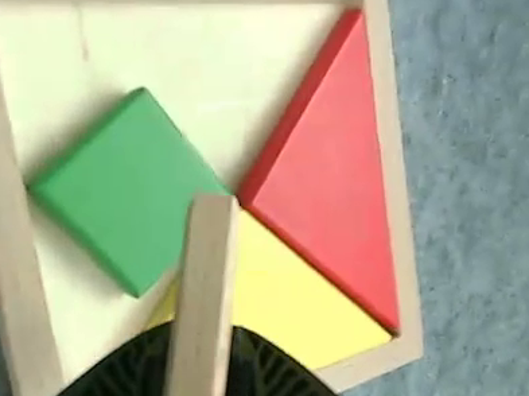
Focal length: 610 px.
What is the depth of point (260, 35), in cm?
16.6
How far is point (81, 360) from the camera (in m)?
0.143
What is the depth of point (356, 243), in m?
0.182
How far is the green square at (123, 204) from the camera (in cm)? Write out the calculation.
True size ~ 3.6 cm
Edge pixels: (79, 243), (193, 144)
Size in the image = sqrt((193 - 79)**2 + (243 - 144)**2) = 151 px
Distance = focal length * true size / size in the image = 610 * 3.6 / 151 = 14.5 cm
